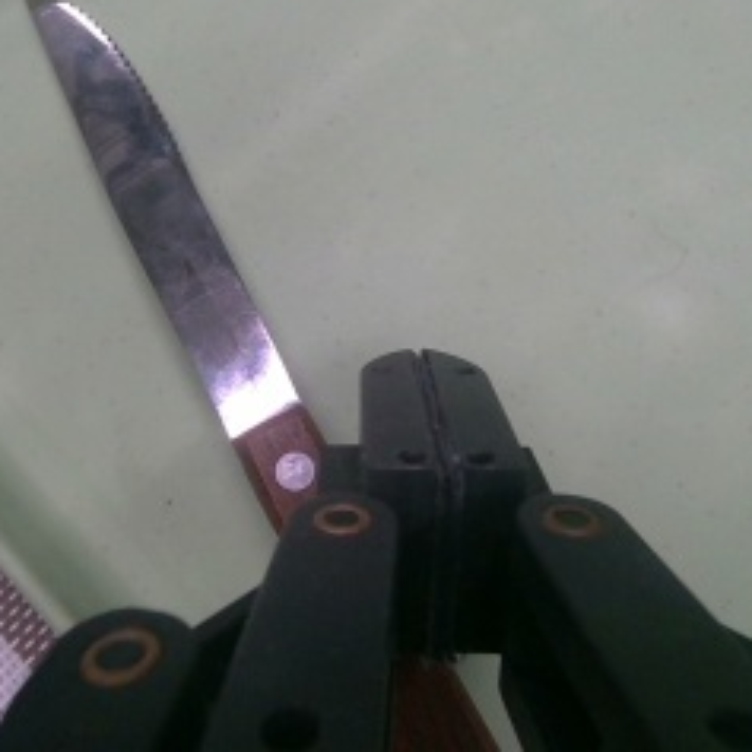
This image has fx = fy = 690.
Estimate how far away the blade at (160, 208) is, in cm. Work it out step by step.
True size: about 1.4 cm
Endpoints: (126, 226), (195, 192)
Size in pixels = sqrt((195 - 126)^2 + (226 - 192)^2) = 77 px
Depth = focal length * true size / size in pixels = 690 * 1.4 / 77 = 12.5 cm
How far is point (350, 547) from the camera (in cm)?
6.6
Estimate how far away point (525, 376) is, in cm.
12.0
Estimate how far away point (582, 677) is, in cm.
5.7
